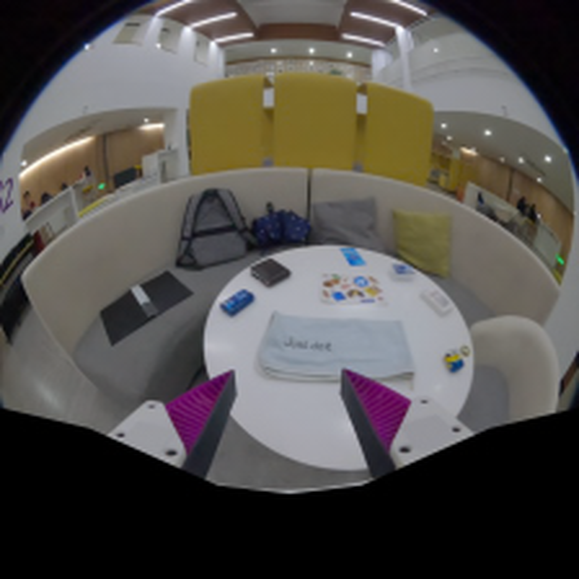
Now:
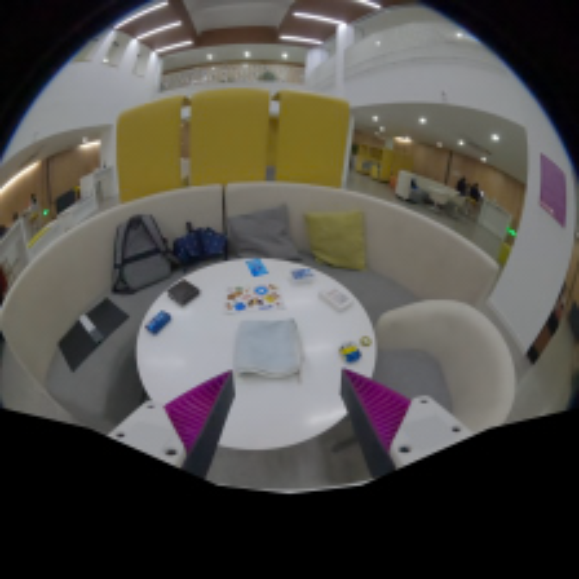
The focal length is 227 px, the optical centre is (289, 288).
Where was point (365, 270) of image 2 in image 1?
[447, 277]
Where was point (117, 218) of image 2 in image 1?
[189, 189]
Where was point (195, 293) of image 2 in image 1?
[284, 274]
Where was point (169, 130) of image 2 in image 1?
[250, 106]
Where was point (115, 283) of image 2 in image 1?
[179, 256]
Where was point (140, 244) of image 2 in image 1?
[215, 218]
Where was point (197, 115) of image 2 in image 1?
[280, 96]
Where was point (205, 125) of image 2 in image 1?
[290, 106]
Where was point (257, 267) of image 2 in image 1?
[353, 256]
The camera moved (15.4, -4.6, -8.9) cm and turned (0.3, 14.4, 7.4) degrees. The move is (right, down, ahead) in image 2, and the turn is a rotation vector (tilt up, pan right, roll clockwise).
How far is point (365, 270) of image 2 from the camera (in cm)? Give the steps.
In image 1: (447, 277)
Lens distortion: too large to triangulate
Estimated depth ~ 155.2 cm
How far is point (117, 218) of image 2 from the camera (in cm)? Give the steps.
In image 1: (189, 189)
Lens distortion: too large to triangulate
Estimated depth ~ 107.4 cm
